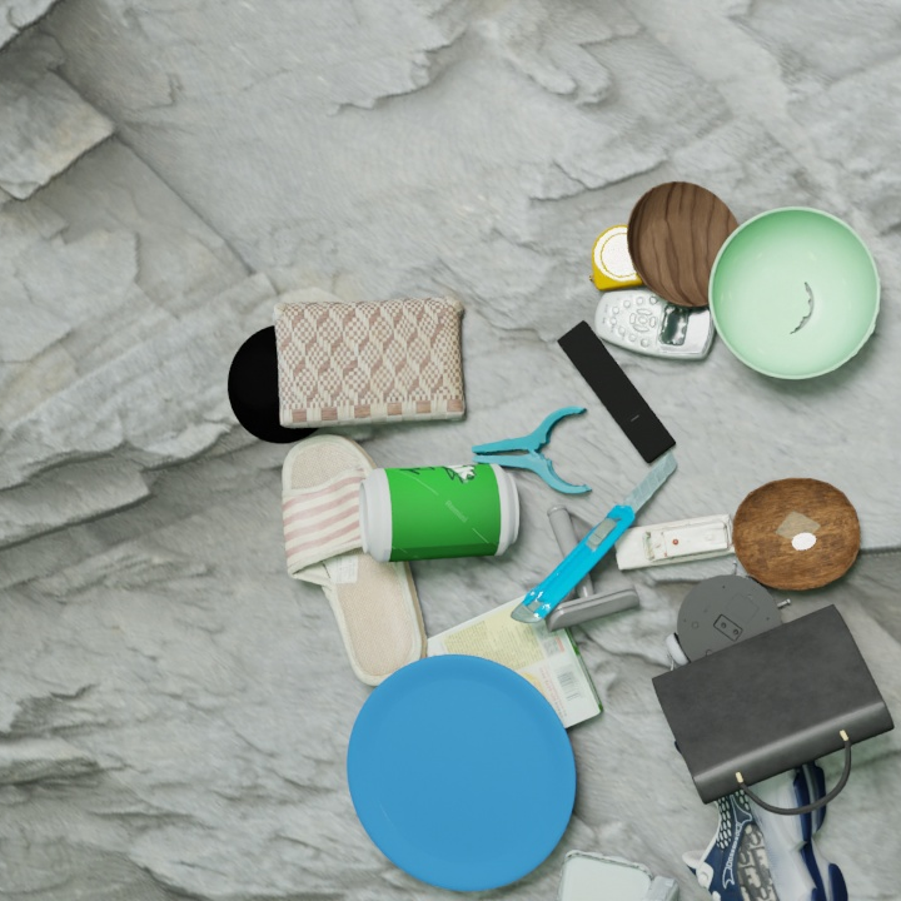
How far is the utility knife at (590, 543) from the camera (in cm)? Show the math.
Opposite edges: (674, 455), (521, 621)
Physical size across the line of sight ≈ 20.9 cm
Size in the image = √((674 - 521)² + (621 - 455)²) = 226 px
Focal length ≈ 1150 px
Distance = focal length · physical size / size in the image = 1150 · 20.9 / 226 = 106.3 cm
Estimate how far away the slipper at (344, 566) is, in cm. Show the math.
Opposite edges: (302, 440), (382, 682)
Physical size across the line of sight ≈ 25.1 cm
Size in the image = √((382 - 302)² + (682 - 440)²) = 255 px
Distance = focal length · physical size / size in the image = 1150 · 25.1 / 255 = 113.2 cm
